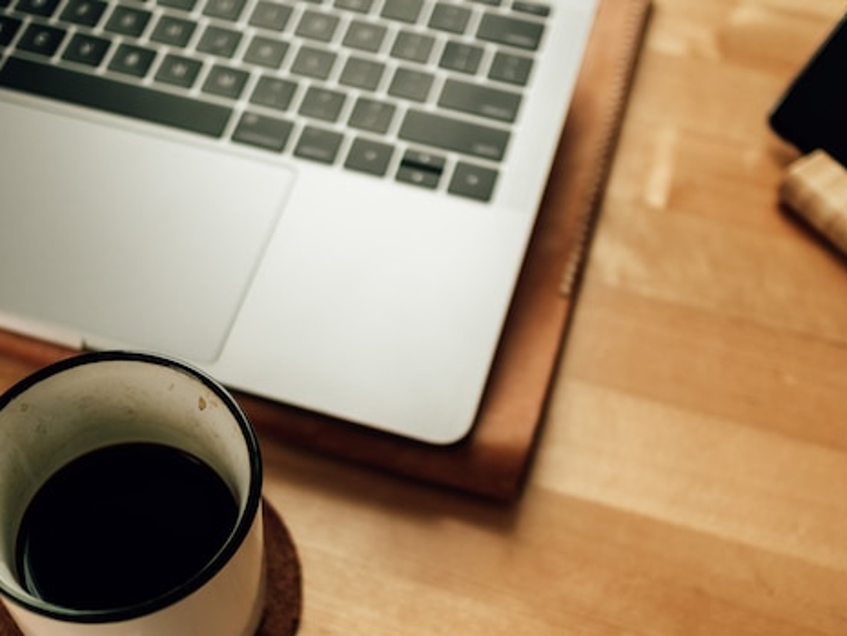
Of the keyboard key near (113, 97) and the white mug, the one in front from the camera's view is the white mug.
As the crow flies, the black coffee near (122, 527) to the keyboard key near (113, 97) is 19.5 cm.
